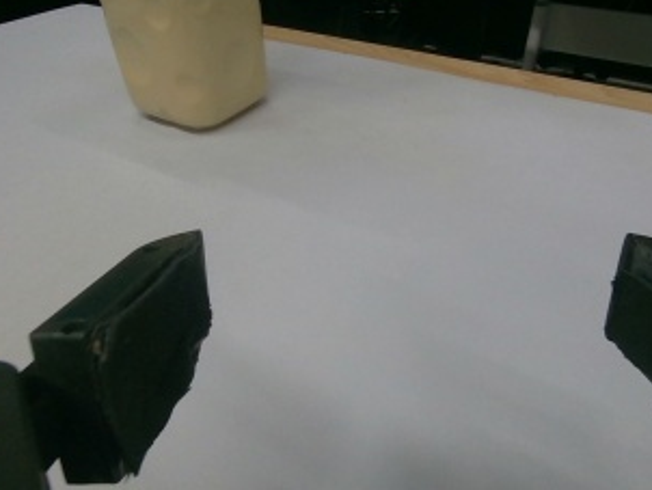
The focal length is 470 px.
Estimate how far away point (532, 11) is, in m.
1.51
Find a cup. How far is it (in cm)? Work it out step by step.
Position in the image: (188, 44)
Opposite edges: (115, 51), (264, 51)
Apparent size = 264 - 115 = 149 px
Actual size ≈ 9.9 cm
Depth = focal length × actual size / apparent size = 470 × 9.9 / 149 = 31.2 cm
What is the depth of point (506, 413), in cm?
17.0
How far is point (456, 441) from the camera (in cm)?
16.2
